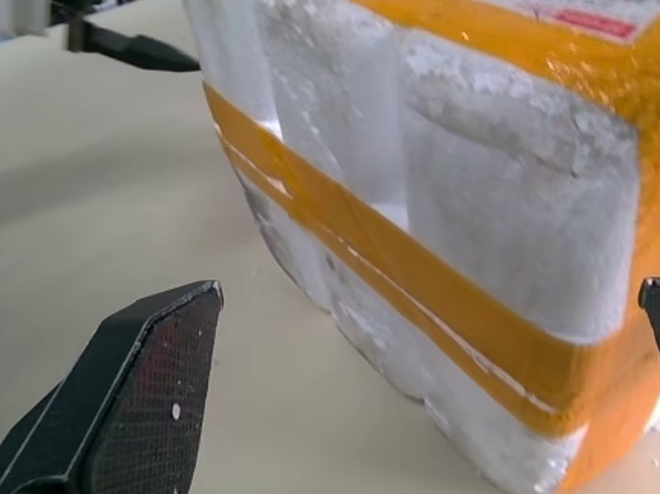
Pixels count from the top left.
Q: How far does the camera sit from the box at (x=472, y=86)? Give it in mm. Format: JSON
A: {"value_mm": 122}
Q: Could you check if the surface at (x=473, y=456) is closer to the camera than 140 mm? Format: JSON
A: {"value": false}
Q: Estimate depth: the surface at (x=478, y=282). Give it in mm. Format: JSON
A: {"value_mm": 159}
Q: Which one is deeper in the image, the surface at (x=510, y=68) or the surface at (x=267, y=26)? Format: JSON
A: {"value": "surface at (x=267, y=26)"}
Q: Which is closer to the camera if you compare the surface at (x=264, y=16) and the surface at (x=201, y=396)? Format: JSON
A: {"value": "surface at (x=201, y=396)"}
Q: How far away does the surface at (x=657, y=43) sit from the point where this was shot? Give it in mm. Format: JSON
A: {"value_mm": 111}
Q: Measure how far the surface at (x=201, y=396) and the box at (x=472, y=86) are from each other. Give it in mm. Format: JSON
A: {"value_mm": 79}
